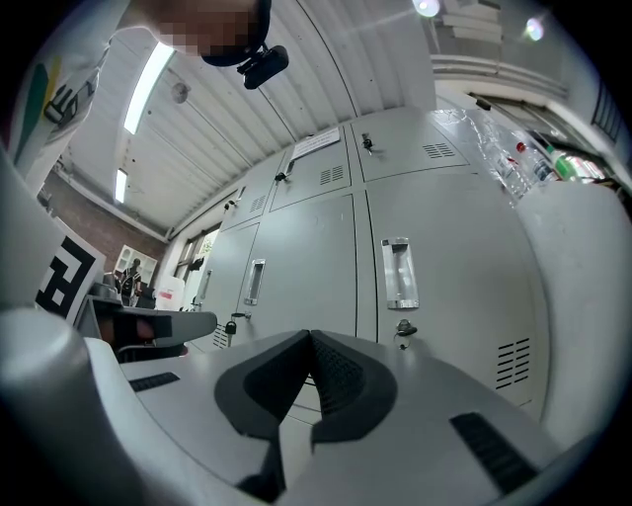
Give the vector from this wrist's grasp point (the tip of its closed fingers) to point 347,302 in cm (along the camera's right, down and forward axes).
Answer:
(6.2, 1.8, 12.4)

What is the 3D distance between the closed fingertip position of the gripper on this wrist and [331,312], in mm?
139

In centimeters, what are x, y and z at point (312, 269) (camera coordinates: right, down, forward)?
(0.0, 2.1, 28.8)

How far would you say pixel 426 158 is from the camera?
10.37 inches

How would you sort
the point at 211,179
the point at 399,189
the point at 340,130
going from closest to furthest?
the point at 399,189
the point at 340,130
the point at 211,179

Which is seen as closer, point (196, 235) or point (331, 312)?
point (331, 312)

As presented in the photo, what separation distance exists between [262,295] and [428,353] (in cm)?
32.0

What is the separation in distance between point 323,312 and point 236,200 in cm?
66.5

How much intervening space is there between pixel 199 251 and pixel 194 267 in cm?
35.6

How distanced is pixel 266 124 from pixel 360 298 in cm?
193.2

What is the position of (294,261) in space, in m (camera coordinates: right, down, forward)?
(-0.038, 0.006, 0.317)

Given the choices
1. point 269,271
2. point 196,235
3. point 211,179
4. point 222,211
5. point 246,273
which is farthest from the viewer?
point 196,235

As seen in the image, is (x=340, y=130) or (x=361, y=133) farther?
(x=340, y=130)

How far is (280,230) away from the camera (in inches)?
14.99

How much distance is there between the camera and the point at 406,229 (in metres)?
0.230

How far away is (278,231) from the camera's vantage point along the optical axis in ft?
1.261

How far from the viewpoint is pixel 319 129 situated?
1.323 m

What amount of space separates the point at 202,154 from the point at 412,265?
2.548m

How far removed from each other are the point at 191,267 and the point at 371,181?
3.261 meters

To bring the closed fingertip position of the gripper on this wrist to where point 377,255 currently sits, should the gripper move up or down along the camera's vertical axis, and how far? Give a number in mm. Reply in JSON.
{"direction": "up", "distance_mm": 58}

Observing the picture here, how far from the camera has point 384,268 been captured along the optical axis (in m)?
0.223

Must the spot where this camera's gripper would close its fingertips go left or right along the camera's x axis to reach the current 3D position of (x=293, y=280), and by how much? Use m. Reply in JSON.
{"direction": "left", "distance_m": 0.031}

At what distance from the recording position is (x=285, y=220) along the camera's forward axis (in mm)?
390

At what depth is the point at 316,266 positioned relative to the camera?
0.286 m

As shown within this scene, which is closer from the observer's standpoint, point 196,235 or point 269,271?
point 269,271

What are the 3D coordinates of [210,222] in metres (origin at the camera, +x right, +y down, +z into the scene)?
(-1.957, -0.692, 2.517)

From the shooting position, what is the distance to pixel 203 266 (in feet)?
7.001
